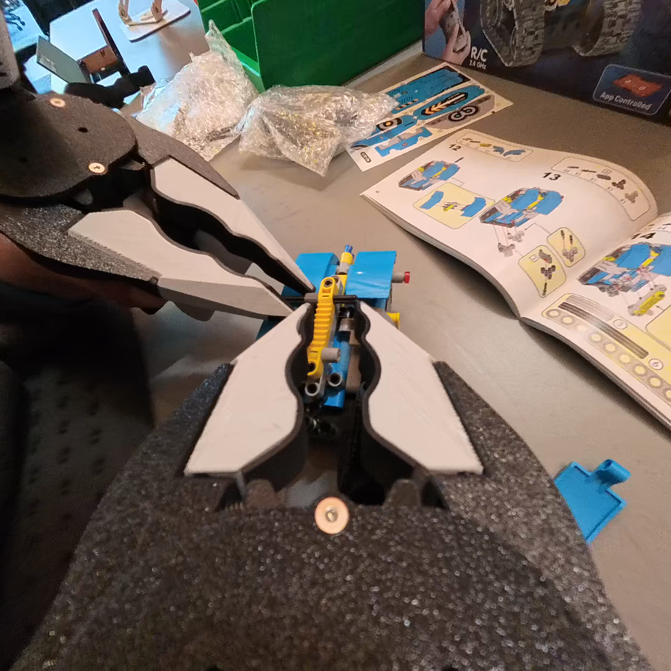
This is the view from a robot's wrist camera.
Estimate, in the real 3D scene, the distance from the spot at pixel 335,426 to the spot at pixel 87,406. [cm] That's roughly 19.1 centimeters.
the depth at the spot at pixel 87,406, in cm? Around 20.3 centimeters.
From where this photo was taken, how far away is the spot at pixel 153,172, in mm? It's about 143 millimeters away.
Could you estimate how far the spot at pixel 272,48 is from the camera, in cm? 31.0 centimeters.
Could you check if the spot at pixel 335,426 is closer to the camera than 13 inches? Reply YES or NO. YES
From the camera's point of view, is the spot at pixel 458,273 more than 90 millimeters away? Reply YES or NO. YES
